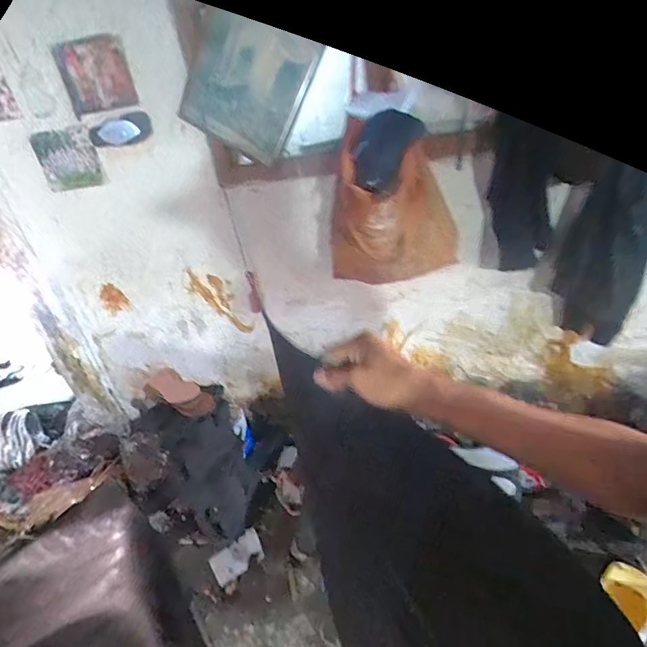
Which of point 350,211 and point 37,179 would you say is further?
point 37,179

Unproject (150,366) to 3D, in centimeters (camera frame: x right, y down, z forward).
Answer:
(-79.5, 19.8, 191.0)

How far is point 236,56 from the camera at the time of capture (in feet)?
4.048

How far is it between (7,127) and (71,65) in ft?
1.164

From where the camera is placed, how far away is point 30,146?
4.916 ft

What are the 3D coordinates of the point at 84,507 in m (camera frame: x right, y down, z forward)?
(-1.002, 0.772, 1.739)

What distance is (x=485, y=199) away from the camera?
1.170 meters

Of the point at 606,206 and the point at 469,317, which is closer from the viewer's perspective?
the point at 606,206

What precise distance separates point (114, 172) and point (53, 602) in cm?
151.1

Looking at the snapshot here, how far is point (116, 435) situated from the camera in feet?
6.446

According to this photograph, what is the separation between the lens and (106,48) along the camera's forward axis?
4.299 feet

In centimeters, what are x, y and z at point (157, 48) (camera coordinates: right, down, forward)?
(-51.1, -84.4, 127.2)

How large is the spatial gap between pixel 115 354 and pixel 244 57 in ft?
4.532

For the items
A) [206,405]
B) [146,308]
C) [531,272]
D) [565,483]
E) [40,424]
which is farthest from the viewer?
[40,424]

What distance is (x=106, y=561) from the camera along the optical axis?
1.519 m

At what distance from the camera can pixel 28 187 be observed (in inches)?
62.25

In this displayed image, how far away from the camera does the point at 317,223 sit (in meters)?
1.406

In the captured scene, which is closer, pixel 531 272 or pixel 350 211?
pixel 350 211

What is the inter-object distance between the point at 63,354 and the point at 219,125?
4.413ft

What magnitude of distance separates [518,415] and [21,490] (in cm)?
227.6

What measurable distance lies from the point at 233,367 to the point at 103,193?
0.849m

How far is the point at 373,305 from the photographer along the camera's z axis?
1.497 m

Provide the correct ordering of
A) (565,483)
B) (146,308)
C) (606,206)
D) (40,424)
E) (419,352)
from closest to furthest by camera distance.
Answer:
(565,483) < (606,206) < (419,352) < (146,308) < (40,424)
